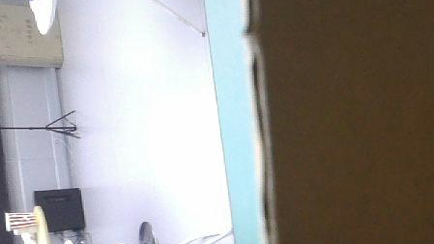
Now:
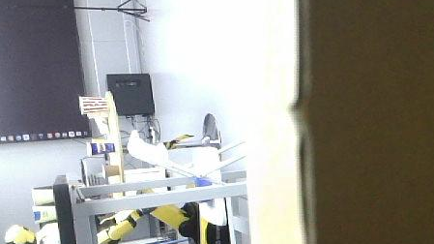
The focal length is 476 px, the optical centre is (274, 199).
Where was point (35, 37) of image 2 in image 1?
out of view
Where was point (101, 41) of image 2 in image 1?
[28, 159]
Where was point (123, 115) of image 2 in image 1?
[51, 231]
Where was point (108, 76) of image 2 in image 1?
[36, 193]
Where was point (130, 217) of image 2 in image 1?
out of view
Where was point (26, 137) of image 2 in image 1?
out of view
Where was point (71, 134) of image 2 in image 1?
out of view
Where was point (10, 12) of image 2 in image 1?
out of view
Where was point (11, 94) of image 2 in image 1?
out of view
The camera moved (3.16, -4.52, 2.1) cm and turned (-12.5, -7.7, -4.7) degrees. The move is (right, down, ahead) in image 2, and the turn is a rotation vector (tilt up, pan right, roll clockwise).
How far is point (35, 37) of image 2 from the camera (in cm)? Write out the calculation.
Match in image 1: out of view, so can't triangulate
Estimated depth ≈ 484.1 cm
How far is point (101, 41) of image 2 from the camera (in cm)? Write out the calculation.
Match in image 1: (28, 159)
Lens distortion: small
With the camera's turn undone = (28, 159) rotated by (12.5, 7.7, 4.7) degrees = (103, 39)
Shift in x = 103 − 101 = 2 px, too small to triangulate
Estimated depth ≈ 514.3 cm
